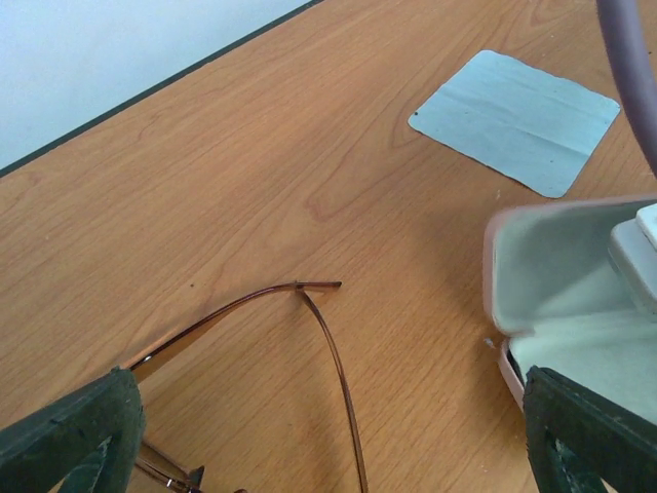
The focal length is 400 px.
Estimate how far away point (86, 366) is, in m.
0.230
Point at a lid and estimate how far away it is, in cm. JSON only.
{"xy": [548, 266], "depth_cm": 21.3}
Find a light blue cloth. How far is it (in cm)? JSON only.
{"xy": [530, 123], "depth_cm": 33.3}
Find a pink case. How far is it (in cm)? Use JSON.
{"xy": [505, 370], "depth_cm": 21.8}
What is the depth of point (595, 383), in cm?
21.3
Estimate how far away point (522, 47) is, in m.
0.391
